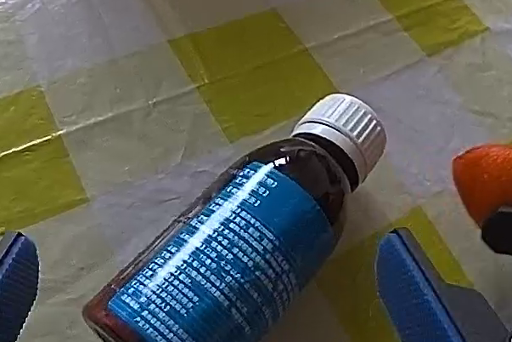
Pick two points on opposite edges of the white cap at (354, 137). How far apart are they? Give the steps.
Actual span ≈ 2.9 cm
Edges: (314, 106), (381, 157)
Span in the image = √((381 - 314)² + (157 - 106)²) = 84 px
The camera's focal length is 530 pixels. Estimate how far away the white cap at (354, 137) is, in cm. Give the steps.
Depth = focal length × actual span / span in the image = 530 × 2.9 / 84 = 18.3 cm
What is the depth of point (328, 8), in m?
0.25
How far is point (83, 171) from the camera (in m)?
0.18
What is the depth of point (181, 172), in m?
0.19
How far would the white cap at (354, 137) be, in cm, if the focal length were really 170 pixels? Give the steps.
Depth = focal length × actual span / span in the image = 170 × 2.9 / 84 = 5.9 cm
